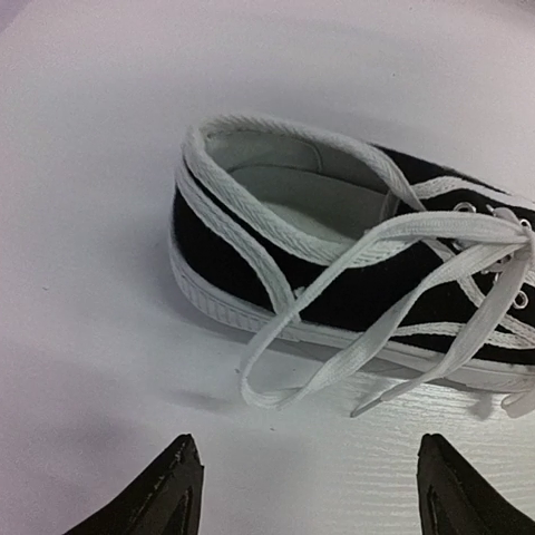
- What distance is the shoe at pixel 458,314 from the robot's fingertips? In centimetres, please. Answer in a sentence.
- I estimate 7.7 centimetres.
